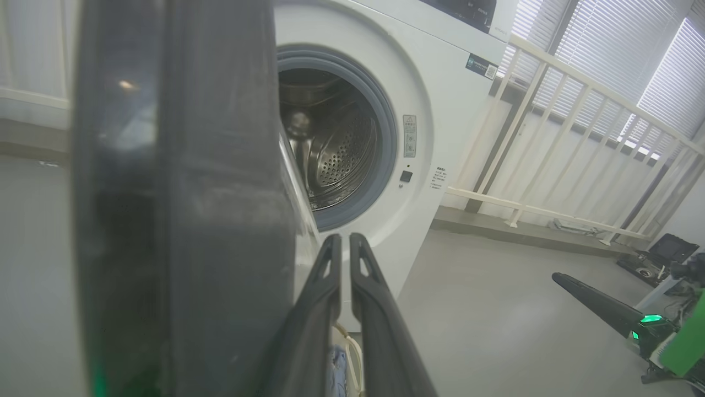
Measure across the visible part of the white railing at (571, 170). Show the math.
Actual size ≈ 82.5 cm
Opposite edges: (548, 216), (613, 91)
Size in the image = √((613 − 548)² + (216 − 91)²) = 141 px
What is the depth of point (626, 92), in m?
1.635
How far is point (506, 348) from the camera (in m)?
0.870
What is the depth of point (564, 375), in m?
0.829
